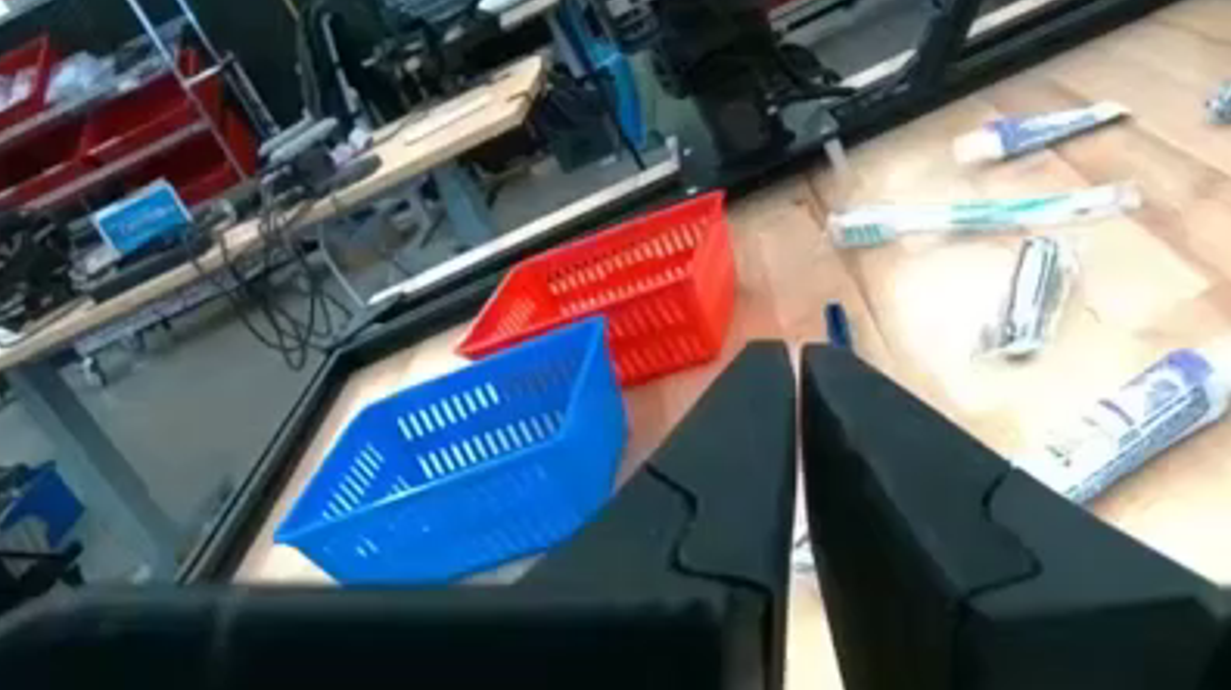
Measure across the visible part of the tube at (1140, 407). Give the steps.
Real size: about 2.5 cm
Opposite edges: (1125, 384), (1168, 448)
Size in pixels = sqrt((1168 - 1125)^2 + (448 - 384)^2) = 77 px
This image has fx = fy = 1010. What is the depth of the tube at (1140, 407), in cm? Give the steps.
Depth = focal length * real size / size in pixels = 1010 * 2.5 / 77 = 32.8 cm
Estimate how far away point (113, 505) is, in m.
2.78
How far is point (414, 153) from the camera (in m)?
2.10
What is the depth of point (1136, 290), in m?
0.43
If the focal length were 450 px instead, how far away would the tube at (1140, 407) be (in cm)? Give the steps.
Depth = focal length * real size / size in pixels = 450 * 2.5 / 77 = 14.6 cm
